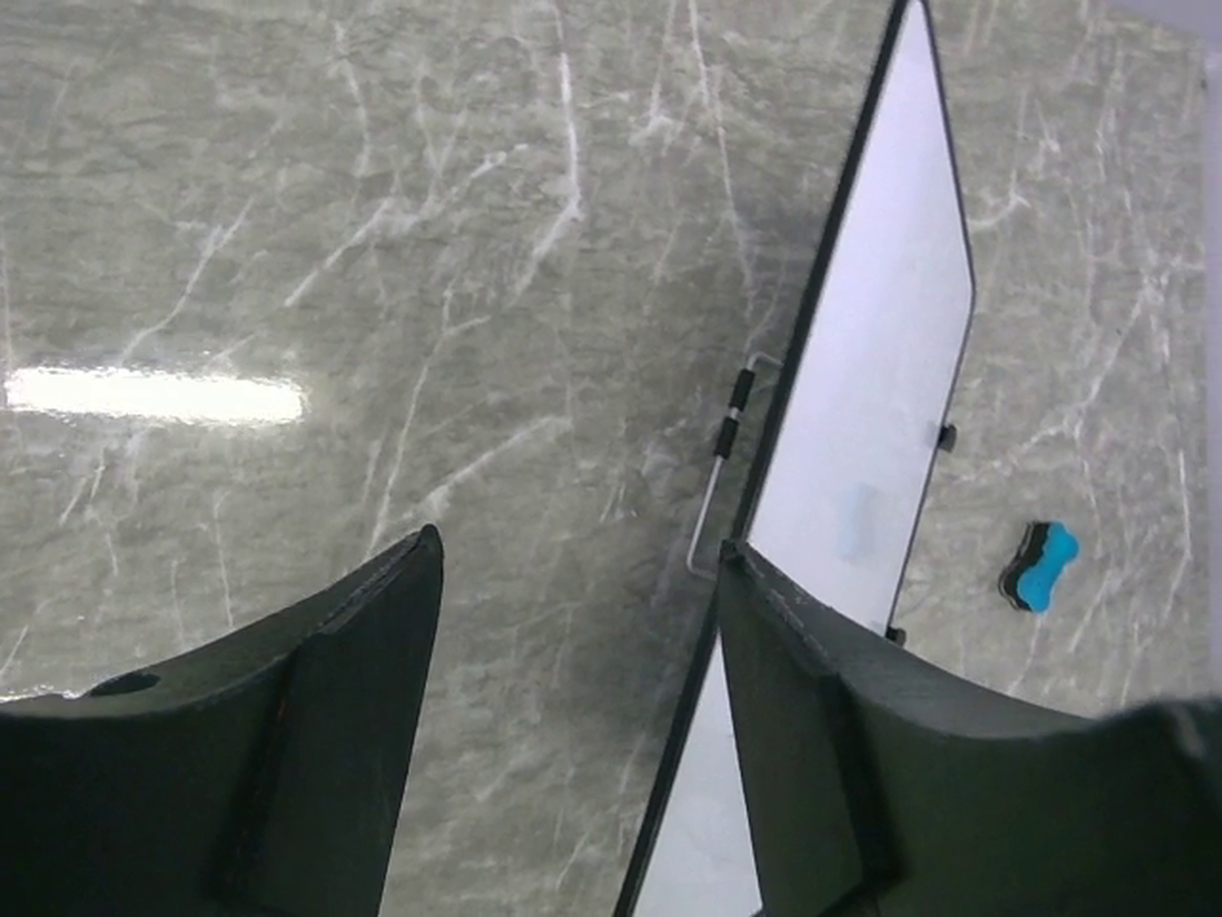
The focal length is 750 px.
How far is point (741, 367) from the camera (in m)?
0.50
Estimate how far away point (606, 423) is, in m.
0.46
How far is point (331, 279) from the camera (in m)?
0.40
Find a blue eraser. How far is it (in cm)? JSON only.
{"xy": [1051, 545], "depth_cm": 57.8}
